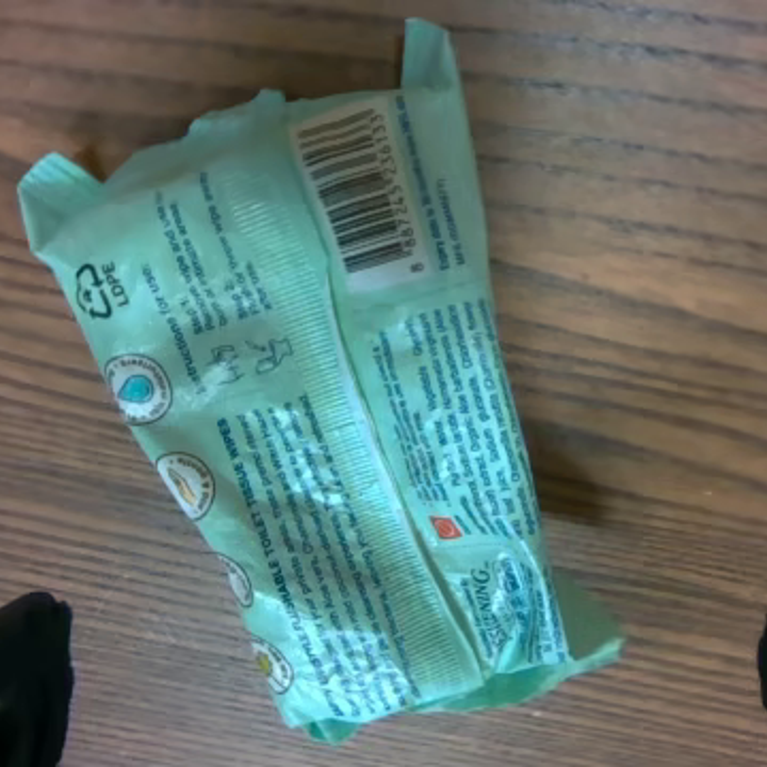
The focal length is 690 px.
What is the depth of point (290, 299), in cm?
11.1
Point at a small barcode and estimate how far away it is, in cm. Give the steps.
Pixel: (346, 150)
Edge pixels: (336, 114), (379, 266)
Apparent size = √((379 − 336)² + (266 − 114)²) = 158 px
Actual size ≈ 2.4 cm
Depth = focal length × actual size / apparent size = 690 × 2.4 / 158 = 10.5 cm
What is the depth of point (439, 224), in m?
0.111
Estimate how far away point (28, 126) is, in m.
0.129
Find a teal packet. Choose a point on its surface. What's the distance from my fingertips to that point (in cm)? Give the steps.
Where the fingertips would meet: at (431, 633), depth ≈ 9.5 cm
Teal packet: at (265, 263), depth ≈ 10.9 cm
Ahead = object depth − fingertip depth = 10.9 − 9.5 = 1.4 cm
Right of the fingertips ≈ -2.6 cm
Down from the fingertips ≈ -5.3 cm
Straight-line distance = √(ahead² + right² + down²) = √(1.4² + (-2.6)² + (-5.3)²) = 6.1 cm
